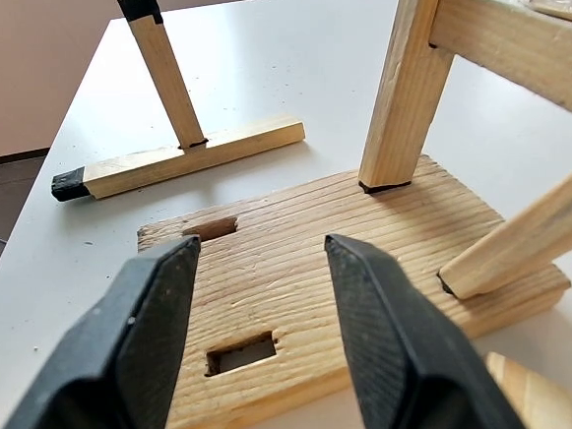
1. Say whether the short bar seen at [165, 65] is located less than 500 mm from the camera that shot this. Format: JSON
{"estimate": true}
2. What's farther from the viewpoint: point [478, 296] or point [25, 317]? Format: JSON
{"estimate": "point [25, 317]"}
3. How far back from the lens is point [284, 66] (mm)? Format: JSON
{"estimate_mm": 432}
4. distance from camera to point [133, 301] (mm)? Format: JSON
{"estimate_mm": 61}
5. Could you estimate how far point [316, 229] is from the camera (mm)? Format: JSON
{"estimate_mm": 192}
